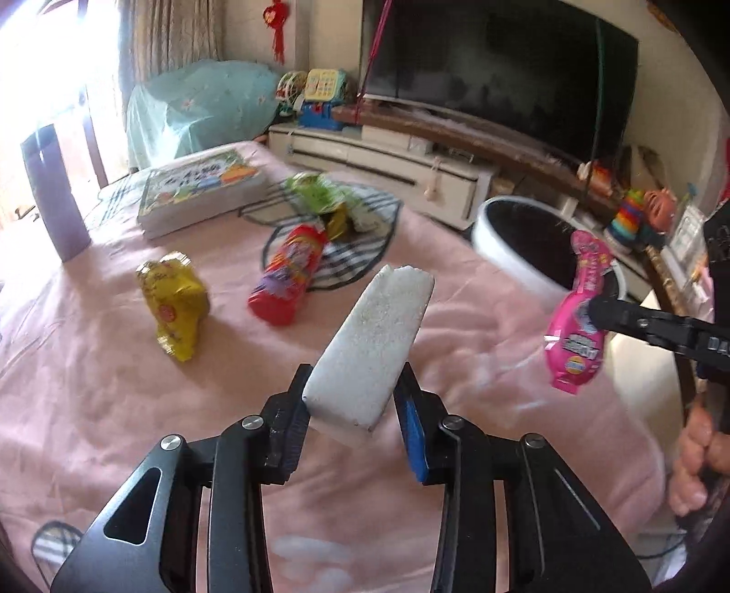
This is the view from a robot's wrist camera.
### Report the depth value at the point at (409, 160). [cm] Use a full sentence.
The point at (409, 160) sits 103.2 centimetres from the camera.

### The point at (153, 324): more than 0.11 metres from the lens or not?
yes

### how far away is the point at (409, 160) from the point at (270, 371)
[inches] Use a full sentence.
As the crow flies, the point at (270, 371) to the point at (409, 160) is 43.2 inches.

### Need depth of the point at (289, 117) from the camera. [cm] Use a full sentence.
The point at (289, 117) lies at roughly 137.0 centimetres from the camera.

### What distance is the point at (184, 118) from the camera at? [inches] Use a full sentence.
From the viewpoint of this photo, the point at (184, 118) is 42.4 inches away.

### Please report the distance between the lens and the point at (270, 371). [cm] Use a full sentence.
The point at (270, 371) has a depth from the camera of 16.6 centimetres.

